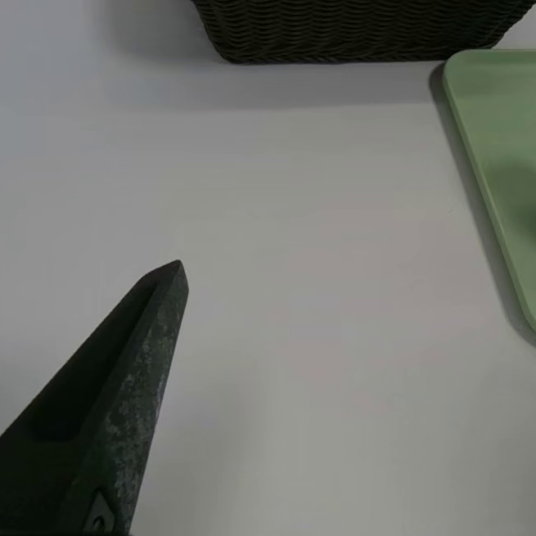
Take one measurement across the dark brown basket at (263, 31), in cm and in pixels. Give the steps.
Physical size ≈ 23.2 cm
Opposite edges: (207, 31), (506, 31)
Apparent size = 506 − 207 = 299 px
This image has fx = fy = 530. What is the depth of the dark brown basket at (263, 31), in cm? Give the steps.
Distance from the camera = focal length × physical size ÷ apparent size = 530 × 23.2 ÷ 299 = 41.1 cm
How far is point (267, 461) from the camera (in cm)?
27.0
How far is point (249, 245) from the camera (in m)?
0.330
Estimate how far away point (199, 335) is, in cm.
29.9
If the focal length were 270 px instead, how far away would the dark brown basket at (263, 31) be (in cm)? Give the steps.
Distance from the camera = focal length × physical size ÷ apparent size = 270 × 23.2 ÷ 299 = 20.9 cm
